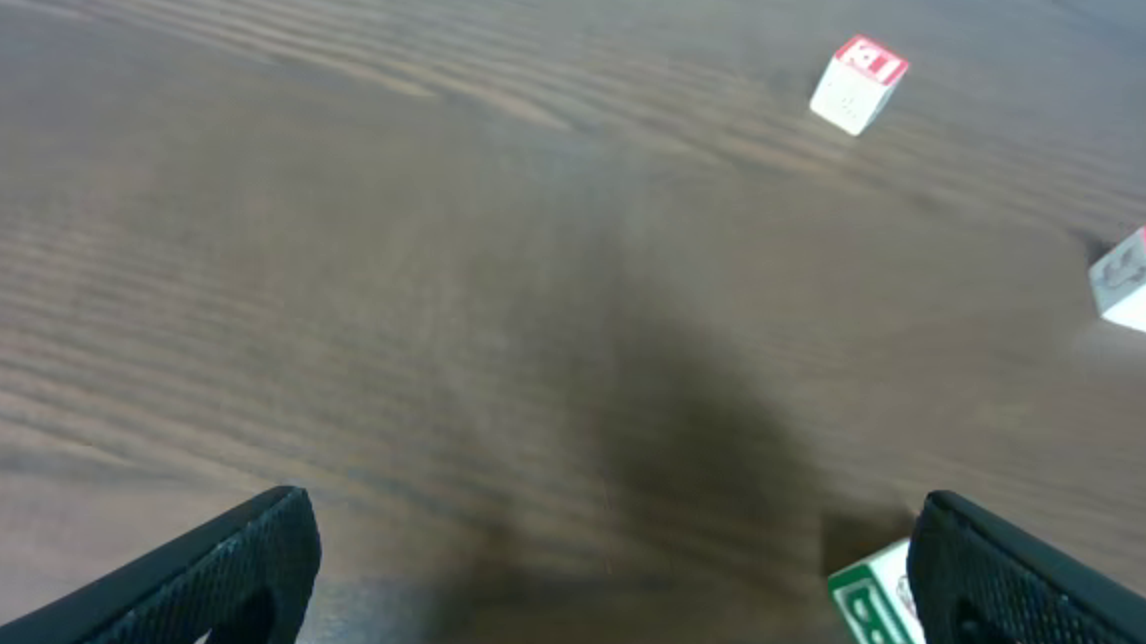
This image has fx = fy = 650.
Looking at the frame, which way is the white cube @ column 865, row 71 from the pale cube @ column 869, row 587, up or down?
up
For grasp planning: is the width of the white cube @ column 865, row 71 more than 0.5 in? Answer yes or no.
yes
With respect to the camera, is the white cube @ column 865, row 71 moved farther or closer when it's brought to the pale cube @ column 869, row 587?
closer
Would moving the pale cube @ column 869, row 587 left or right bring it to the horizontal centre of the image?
left
